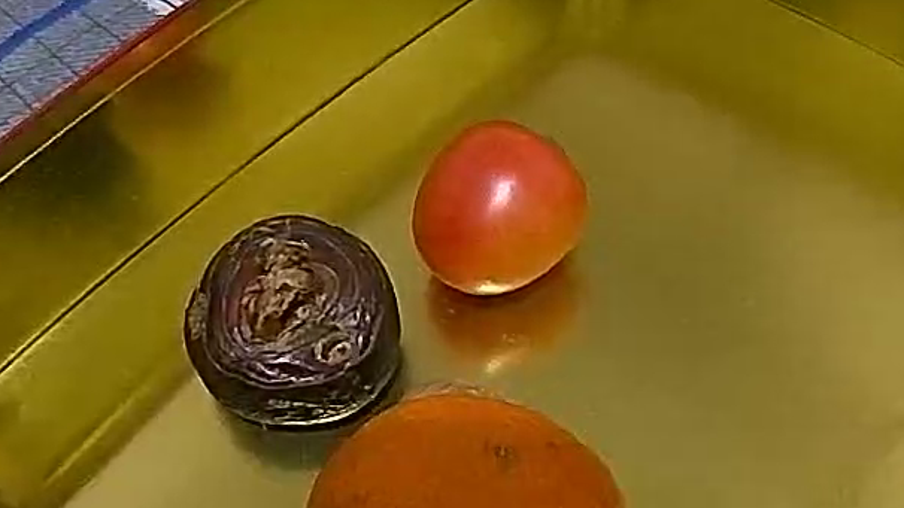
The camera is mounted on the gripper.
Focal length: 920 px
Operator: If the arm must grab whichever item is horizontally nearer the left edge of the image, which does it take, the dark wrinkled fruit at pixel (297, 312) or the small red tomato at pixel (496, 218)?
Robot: the dark wrinkled fruit
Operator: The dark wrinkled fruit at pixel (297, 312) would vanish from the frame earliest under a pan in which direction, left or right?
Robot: right
